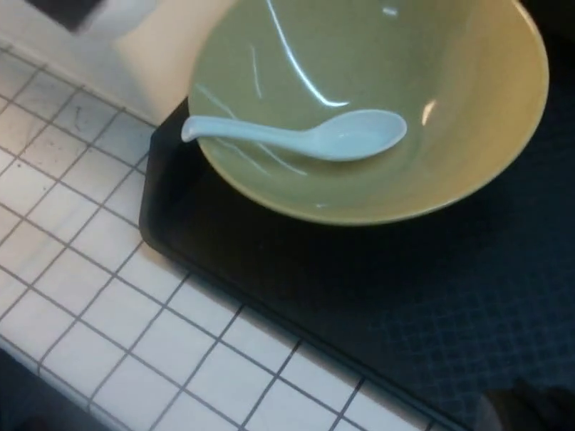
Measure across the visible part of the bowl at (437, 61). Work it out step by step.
Actual span ≈ 20.2 cm
Edge pixels: (190, 112), (542, 112)
Apparent span = 542 − 190 = 352 px
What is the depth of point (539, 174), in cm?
43.5
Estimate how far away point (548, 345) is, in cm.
38.4
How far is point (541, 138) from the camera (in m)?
0.446
